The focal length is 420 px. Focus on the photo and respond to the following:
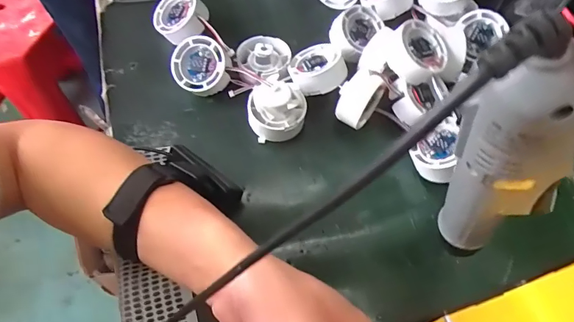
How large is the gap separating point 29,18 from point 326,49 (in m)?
0.76

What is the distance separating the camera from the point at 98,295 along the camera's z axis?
1059 millimetres

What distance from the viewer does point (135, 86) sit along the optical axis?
1.447ft

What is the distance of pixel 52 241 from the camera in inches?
43.00

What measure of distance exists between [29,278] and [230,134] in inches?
37.43

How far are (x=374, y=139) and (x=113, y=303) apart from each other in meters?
0.91

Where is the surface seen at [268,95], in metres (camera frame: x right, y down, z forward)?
(-0.016, -0.060, 0.385)

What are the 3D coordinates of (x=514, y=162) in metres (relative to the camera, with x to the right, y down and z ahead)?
(0.086, 0.001, 0.160)

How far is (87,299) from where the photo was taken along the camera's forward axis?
1056 millimetres

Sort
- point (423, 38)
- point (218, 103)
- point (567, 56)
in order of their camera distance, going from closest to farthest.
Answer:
point (567, 56) → point (423, 38) → point (218, 103)

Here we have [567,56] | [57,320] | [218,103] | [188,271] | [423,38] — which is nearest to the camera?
[567,56]

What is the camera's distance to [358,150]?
40.0cm

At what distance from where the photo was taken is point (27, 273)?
107.5 centimetres

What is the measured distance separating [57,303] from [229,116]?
91.0 cm

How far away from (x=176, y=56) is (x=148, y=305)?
0.753 ft

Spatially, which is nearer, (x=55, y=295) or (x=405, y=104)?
(x=405, y=104)

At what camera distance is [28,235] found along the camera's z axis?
3.590 ft

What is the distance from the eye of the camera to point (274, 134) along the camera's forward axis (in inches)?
15.53

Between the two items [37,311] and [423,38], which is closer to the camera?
[423,38]

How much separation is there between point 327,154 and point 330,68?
0.08 meters

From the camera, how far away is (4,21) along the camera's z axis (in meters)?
0.91

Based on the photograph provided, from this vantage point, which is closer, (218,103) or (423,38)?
(423,38)

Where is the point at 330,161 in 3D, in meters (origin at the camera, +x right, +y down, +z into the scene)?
(0.040, 0.000, 0.395)
